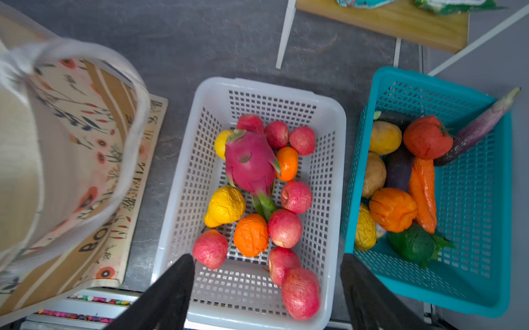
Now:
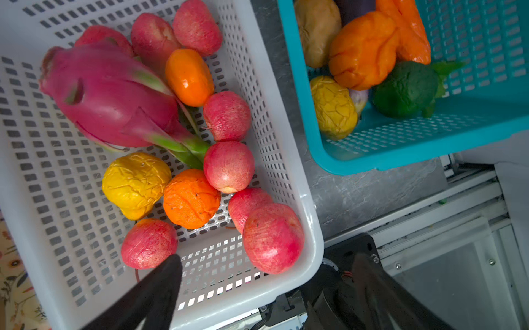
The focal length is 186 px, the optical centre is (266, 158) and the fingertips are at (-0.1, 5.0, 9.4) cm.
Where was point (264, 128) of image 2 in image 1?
[319, 219]
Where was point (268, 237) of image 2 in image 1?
[304, 291]
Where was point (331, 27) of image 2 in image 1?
[378, 182]
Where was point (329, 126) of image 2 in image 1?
[356, 238]
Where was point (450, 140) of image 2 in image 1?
[430, 294]
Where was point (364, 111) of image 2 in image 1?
[381, 238]
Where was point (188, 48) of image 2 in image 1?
[294, 149]
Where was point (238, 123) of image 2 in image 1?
[304, 206]
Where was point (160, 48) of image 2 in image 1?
[280, 142]
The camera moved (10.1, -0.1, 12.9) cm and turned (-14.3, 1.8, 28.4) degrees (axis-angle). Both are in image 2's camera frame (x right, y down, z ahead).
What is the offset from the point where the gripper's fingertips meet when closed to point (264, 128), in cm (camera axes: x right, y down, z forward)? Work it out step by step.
Match in image 1: (319, 219)
Lens distortion: small
Corrected for the turn = (319, 219) rotated by (14.3, -1.8, -28.4) degrees = (322, 143)
Shift in x = 322 - 264 = 58 px
Pixels from centre = 322 - 266 = 56 px
Depth = (focal length · move right - pixels from centre · move ahead) / shift = (186 · 10.1 - 56 · 12.9) / 58 = (1878.6 - 722.4) / 58 = 1156.2 / 58 = 19.9 cm
Right of the camera ≈ -0.2 cm
Down from the camera ≈ -3.0 cm
From the fingertips = (right, down, depth) - fingertips = (-0.2, -3.0, 19.9) - (-0.1, 5.0, 9.4) = (-0.1, -8.0, 10.5) cm
Between the fingers? no
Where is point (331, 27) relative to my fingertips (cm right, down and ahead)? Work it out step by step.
Match in image 1: (378, 182)
Lens distortion: small, but non-square pixels can throw off triangulation
Depth by eye ≈ 22.4 cm
Right of the camera ≈ 7.8 cm
Down from the camera ≈ -14.9 cm
From the fingertips = (right, down, depth) - fingertips = (7.8, -14.9, 22.4) - (-0.1, 5.0, 9.4) = (7.9, -19.9, 13.0) cm
Between the fingers? no
